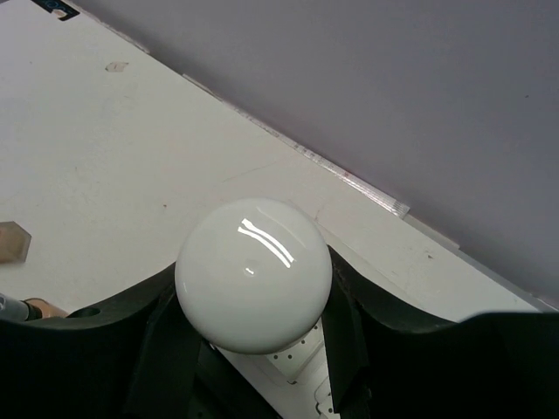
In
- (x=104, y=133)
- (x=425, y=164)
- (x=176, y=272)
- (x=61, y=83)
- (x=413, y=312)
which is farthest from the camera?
(x=61, y=83)

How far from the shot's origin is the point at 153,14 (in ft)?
1.610

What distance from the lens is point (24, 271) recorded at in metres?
0.342

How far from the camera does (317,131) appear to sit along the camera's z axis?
43.8cm

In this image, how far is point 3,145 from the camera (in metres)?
0.422

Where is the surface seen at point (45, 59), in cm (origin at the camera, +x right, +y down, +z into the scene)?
(-35.2, -23.3, 50.9)

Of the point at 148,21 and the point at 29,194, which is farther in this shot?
the point at 148,21

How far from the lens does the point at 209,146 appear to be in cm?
44.2

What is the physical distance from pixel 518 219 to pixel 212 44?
16.42 inches

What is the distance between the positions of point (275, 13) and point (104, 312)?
369mm

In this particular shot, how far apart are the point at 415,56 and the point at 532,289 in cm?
29.4

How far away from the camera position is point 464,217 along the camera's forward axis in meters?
0.382

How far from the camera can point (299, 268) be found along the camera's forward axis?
8.8 centimetres

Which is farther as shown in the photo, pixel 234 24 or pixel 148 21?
pixel 148 21

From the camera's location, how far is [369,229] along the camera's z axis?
0.394 meters

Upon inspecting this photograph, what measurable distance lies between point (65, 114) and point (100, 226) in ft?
0.626

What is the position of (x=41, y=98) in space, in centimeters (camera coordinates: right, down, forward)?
(-32.9, -16.1, 46.7)

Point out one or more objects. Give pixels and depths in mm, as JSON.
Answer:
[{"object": "white bottle", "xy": [254, 271], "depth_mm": 85}]
